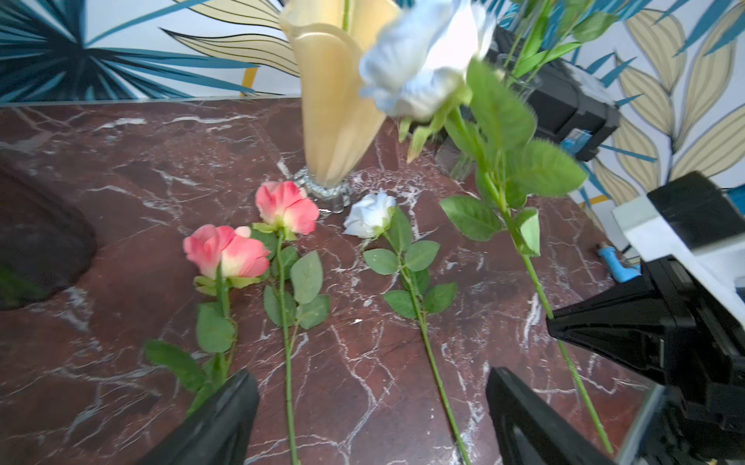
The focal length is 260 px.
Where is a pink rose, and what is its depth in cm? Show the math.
Pixel: (288, 210)
Opposite edges: (256, 196), (319, 214)
Size in the image = √((319 - 256)² + (214 - 196)²) = 66 px
Physical size ≈ 8.0 cm
Distance from the camera = focal length × physical size / size in the image = 260 × 8.0 / 66 = 31.5 cm
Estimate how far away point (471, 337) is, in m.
0.371
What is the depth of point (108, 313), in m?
0.255
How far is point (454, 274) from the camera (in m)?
0.419
